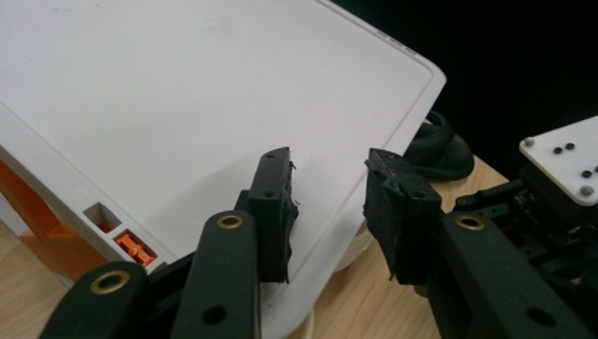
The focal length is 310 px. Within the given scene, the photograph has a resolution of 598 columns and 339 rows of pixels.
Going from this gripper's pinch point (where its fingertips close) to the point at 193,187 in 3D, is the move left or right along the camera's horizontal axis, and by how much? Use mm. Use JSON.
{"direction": "left", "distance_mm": 45}

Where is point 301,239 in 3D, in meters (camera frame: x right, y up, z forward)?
(0.001, -0.023, 0.103)

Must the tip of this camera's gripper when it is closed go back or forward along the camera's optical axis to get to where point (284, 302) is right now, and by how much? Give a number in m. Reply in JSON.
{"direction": "back", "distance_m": 0.025}

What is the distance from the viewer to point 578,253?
197mm

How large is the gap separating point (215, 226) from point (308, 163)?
0.067 m

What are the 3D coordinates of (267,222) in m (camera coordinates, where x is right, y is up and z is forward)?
(-0.008, -0.012, 0.073)

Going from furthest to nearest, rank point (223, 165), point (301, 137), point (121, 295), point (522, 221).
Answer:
1. point (522, 221)
2. point (301, 137)
3. point (223, 165)
4. point (121, 295)

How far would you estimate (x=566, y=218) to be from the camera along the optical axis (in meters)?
0.196

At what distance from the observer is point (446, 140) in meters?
0.407

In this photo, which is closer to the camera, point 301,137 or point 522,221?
point 301,137

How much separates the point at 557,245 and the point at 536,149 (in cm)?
6.5

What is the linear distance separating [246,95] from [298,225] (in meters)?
0.069

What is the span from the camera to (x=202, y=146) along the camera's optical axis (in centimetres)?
11.5

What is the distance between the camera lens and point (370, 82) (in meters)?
0.187

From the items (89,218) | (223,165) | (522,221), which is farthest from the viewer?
(522,221)

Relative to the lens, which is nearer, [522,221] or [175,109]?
[175,109]

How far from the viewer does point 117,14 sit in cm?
14.9

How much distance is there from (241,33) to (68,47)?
0.279 ft

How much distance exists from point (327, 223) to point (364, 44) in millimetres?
161

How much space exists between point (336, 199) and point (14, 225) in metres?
0.246

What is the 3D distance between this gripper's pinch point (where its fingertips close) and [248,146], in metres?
0.034

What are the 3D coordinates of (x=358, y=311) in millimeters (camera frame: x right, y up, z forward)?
(54, -127, 274)

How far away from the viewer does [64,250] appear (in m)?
0.134

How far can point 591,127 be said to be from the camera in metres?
0.193

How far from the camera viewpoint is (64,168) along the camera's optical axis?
0.090 metres

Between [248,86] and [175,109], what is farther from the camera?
[248,86]

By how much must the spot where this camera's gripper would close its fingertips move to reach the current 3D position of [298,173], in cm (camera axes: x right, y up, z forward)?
(-1.0, 0.1, 1.0)
